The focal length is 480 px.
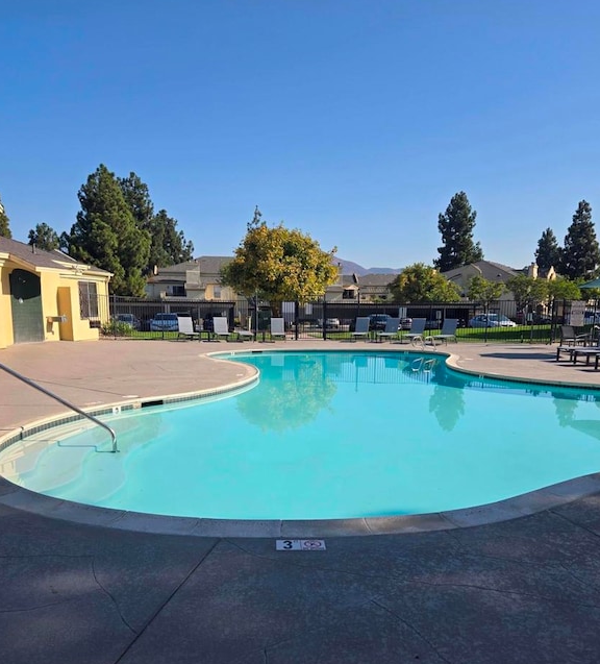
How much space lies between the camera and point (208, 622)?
2.33 m

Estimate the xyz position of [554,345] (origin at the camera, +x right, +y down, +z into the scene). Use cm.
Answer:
(997, 53, 1863)

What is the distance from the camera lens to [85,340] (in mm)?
19215

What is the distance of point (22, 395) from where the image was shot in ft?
28.3

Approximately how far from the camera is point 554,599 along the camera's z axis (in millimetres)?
2518

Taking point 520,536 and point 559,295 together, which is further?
point 559,295

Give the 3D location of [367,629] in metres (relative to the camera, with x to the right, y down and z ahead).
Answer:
(0.32, 1.42, 2.27)

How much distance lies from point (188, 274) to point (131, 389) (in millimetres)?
36329

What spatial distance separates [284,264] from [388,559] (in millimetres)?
21049

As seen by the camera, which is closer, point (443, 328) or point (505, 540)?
point (505, 540)

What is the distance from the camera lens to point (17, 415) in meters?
7.00

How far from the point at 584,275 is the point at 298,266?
51.2 metres

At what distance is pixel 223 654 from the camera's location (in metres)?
2.11

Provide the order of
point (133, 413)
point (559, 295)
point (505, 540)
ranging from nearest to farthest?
1. point (505, 540)
2. point (133, 413)
3. point (559, 295)

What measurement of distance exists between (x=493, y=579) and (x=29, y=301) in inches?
693

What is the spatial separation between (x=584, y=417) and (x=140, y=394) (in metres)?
8.48

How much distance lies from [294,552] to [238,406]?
22.7 ft

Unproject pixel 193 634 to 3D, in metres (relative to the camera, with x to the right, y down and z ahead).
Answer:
(-0.50, 1.43, 2.25)

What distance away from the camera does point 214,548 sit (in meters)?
3.09

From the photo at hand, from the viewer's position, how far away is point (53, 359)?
13382 mm

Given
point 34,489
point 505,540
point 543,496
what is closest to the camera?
point 505,540

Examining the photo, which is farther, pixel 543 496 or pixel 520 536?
pixel 543 496

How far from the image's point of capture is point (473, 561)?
2908 mm
